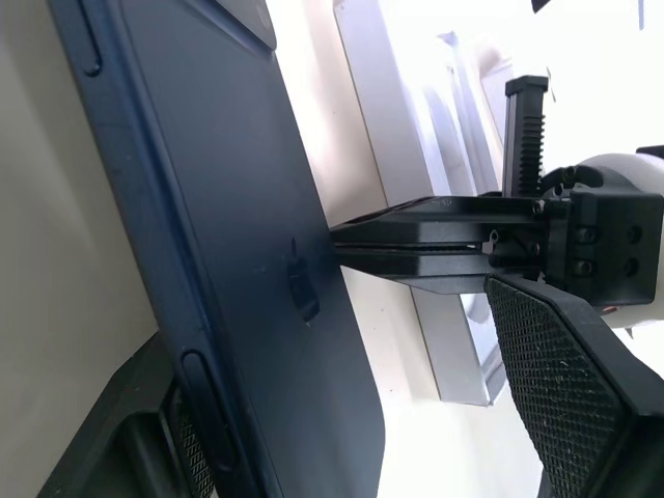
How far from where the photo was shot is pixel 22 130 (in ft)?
0.254

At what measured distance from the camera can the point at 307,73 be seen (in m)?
0.154

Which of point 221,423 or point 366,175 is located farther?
point 366,175

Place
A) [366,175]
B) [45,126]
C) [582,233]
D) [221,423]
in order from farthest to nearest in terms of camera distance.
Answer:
[366,175] > [582,233] > [45,126] > [221,423]

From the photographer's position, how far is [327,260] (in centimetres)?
11.6

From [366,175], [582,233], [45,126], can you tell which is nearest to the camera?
[45,126]

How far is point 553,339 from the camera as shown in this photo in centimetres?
7.0

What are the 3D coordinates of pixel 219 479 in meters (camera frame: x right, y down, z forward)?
(-0.017, 0.035, 0.061)

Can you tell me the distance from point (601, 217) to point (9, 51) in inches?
5.79

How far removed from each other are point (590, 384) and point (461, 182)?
7.52 inches

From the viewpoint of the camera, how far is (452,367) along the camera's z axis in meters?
0.186

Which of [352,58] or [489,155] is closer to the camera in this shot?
[352,58]

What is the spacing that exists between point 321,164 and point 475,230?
59 mm

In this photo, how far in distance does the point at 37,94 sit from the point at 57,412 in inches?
2.42

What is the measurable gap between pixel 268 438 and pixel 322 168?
10.4cm

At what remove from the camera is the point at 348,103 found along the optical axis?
17.4 centimetres

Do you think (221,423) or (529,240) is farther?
(529,240)

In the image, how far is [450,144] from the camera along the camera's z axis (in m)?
0.238

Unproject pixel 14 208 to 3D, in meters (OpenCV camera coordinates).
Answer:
(-0.059, -0.008, 0.074)

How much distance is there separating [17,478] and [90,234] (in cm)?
4.4

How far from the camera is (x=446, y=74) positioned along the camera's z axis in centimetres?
26.2

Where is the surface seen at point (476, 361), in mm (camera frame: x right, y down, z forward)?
(64, 49, 180)

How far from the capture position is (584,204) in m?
0.117
